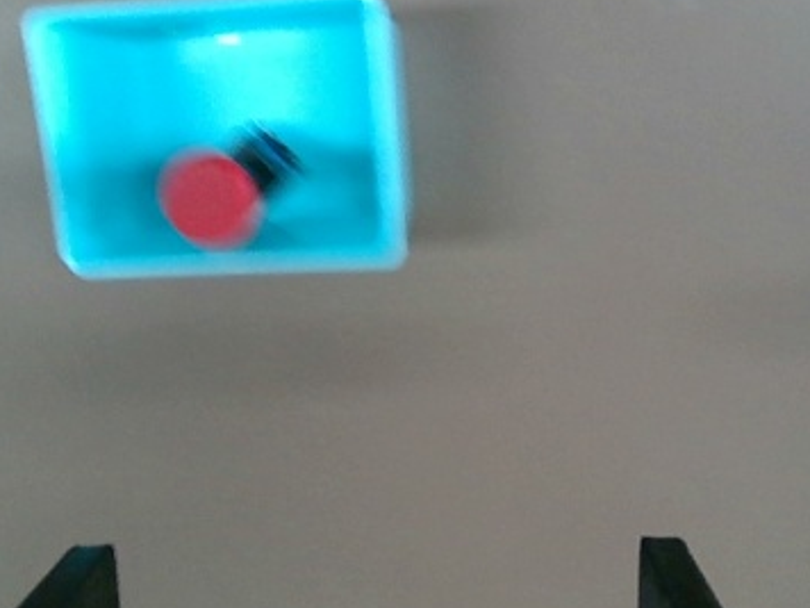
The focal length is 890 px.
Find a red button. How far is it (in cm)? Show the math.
Pixel: (212, 206)
Opposite edges: (160, 201), (260, 201)
Apparent size = 260 − 160 = 100 px
Real size ≈ 4.0 cm
Depth = focal length × real size ÷ apparent size = 890 × 4.0 ÷ 100 = 35.6 cm
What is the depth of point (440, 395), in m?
0.44
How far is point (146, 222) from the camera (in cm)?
41.6
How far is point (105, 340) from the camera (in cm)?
45.2
